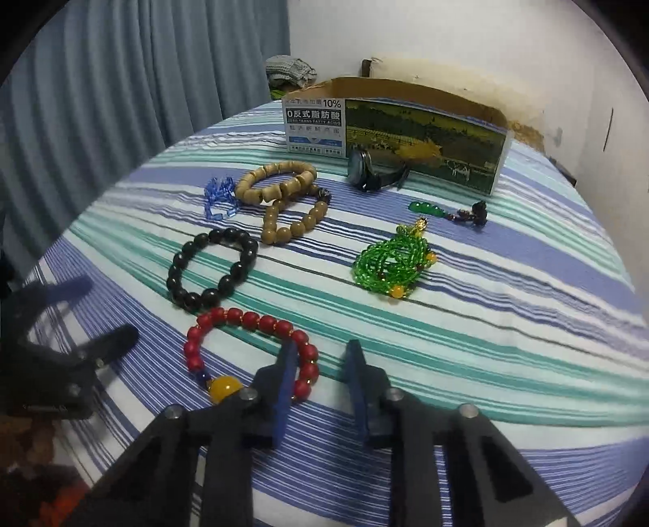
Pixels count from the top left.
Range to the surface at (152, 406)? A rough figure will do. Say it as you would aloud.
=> ten centimetres
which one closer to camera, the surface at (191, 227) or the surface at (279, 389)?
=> the surface at (279, 389)
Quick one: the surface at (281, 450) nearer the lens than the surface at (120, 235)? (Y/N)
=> Y
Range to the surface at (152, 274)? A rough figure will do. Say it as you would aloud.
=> seventeen centimetres
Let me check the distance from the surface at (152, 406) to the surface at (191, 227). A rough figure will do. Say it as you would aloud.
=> sixteen centimetres
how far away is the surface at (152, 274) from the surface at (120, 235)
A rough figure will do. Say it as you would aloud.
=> eleven centimetres
